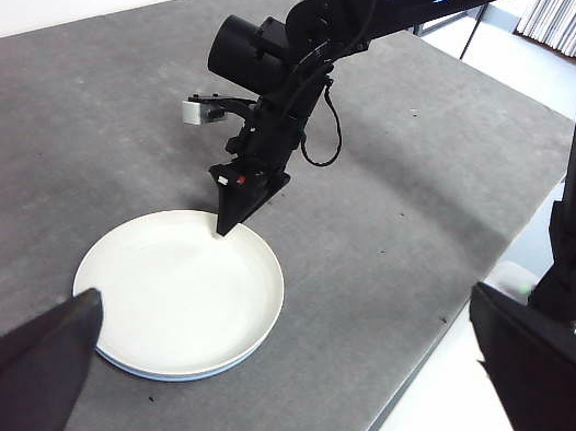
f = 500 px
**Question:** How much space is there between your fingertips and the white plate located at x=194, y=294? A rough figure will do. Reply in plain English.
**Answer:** Straight-line range from the fingertips to the white plate: 16 in.

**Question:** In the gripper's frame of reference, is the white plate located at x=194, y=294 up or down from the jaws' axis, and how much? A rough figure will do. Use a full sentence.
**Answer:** In the gripper's frame, the vertical correction needed to align with the white plate located at x=194, y=294 is 9 in down.

